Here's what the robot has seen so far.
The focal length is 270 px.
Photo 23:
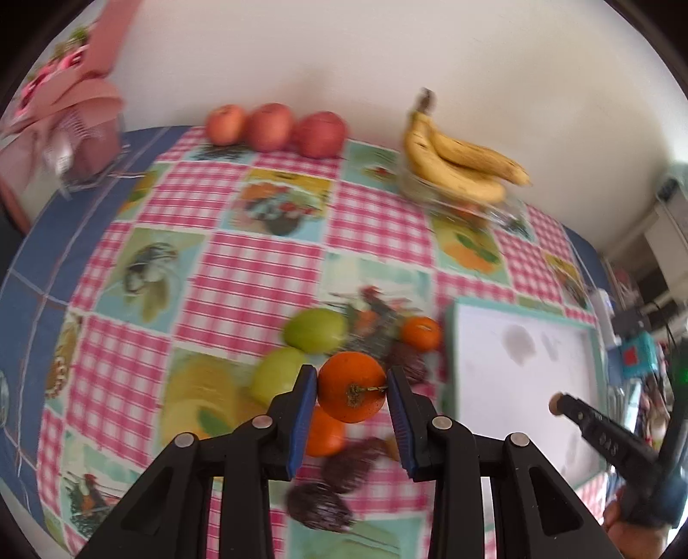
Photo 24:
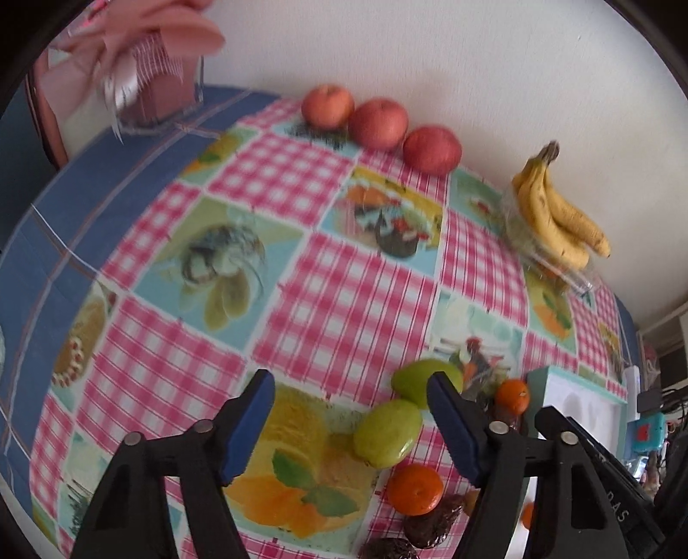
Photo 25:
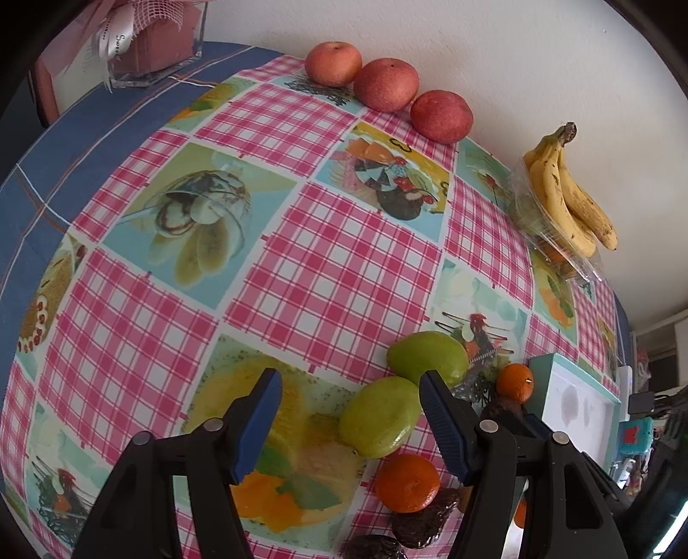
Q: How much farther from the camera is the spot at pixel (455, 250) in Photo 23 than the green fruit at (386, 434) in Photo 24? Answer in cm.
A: 15.8 cm.
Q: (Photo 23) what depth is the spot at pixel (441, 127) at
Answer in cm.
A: 34.1 cm.
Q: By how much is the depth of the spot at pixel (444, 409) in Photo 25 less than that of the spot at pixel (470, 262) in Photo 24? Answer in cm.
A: 17.4 cm.
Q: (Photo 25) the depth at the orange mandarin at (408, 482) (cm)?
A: 11.8 cm.
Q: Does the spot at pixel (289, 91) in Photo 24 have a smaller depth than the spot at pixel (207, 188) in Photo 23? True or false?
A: False.
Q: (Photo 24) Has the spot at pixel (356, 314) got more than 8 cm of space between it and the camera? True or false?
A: True.
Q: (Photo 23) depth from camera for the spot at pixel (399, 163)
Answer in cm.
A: 29.6 cm.
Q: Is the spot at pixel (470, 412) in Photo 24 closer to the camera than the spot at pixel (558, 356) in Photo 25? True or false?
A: True.
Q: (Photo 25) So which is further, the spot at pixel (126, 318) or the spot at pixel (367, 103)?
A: The spot at pixel (367, 103).
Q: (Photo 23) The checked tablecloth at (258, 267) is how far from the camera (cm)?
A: 24.1 cm.
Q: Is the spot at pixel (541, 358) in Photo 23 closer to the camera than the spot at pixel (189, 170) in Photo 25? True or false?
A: False.
